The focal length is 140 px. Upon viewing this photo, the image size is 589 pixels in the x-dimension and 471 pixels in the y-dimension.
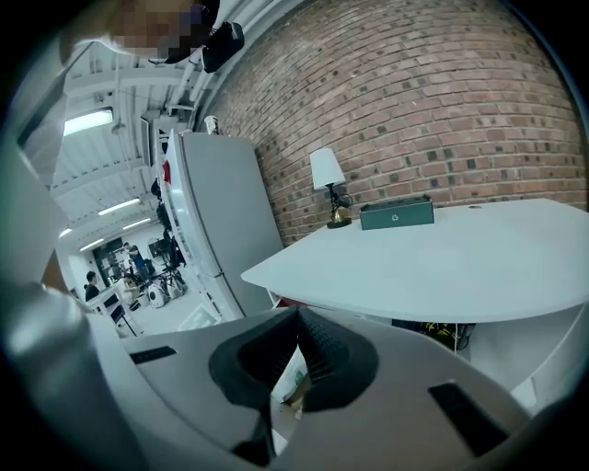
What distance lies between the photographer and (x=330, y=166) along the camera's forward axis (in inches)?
24.60

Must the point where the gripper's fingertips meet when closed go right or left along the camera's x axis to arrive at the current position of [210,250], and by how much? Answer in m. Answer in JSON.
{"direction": "left", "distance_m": 0.473}

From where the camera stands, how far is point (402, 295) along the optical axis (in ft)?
0.555

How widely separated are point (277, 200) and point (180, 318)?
227.3cm

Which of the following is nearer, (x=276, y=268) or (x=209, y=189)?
(x=276, y=268)

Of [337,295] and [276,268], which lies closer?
[337,295]

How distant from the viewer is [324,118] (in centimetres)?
66.1

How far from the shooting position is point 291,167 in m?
0.909

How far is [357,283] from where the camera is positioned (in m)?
0.237

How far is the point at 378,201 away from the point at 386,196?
0.045 meters

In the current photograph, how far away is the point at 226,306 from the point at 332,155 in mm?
1081

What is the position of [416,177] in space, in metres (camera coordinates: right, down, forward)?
(0.562, -0.273, 0.514)

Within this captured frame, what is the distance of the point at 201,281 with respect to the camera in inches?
42.50

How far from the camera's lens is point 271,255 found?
102.1cm

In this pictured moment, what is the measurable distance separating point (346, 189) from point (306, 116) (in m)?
0.536

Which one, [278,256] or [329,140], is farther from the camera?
[329,140]

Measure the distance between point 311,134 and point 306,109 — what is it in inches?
6.97

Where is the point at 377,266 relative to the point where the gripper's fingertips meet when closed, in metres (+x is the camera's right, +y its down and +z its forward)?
(0.175, 0.014, 0.159)

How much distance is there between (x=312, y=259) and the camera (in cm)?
40.2

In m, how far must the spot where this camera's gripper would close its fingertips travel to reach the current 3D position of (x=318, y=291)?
0.160

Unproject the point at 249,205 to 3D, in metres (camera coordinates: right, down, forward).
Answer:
(-0.328, -0.198, 0.911)

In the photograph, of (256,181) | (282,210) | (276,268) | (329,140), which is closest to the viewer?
(276,268)

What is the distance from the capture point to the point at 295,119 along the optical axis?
757 mm

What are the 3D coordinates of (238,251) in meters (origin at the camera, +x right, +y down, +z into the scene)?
(-0.365, 0.106, 0.820)

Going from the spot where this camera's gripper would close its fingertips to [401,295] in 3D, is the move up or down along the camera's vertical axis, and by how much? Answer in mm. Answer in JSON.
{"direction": "down", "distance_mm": 39}

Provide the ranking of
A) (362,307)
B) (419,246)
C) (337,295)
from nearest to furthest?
(362,307)
(337,295)
(419,246)

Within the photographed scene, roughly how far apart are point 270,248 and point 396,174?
91.2cm
